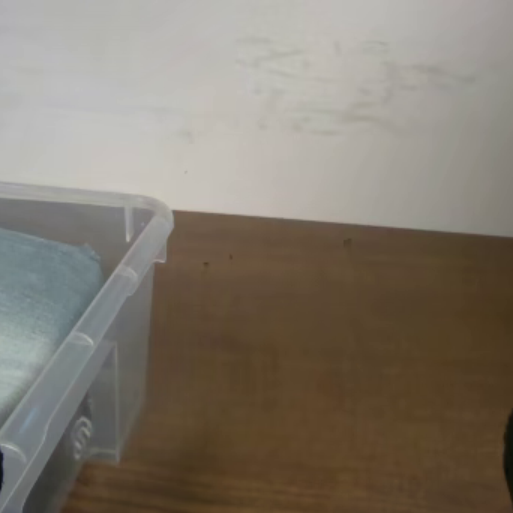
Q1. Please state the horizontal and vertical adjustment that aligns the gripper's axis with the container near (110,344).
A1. left by 2.1 in; down by 1.8 in

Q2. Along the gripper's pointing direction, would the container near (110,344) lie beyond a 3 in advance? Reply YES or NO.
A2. YES

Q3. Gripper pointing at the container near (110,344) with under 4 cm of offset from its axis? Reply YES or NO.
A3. NO

